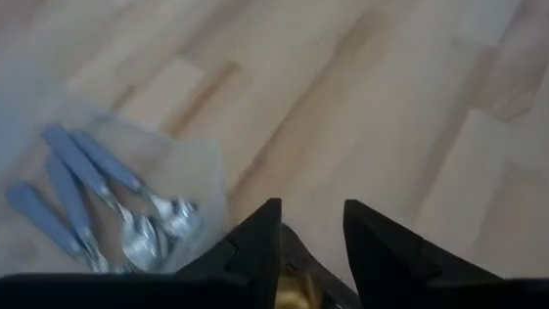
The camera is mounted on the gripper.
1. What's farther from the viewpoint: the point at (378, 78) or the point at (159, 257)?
The point at (378, 78).
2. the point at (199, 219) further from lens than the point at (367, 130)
No.
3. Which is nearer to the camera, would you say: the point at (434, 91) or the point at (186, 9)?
The point at (434, 91).
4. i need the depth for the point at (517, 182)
26.5 centimetres.
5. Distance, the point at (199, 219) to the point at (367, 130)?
16.7 centimetres.
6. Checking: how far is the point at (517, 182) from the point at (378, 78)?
15.5 centimetres.
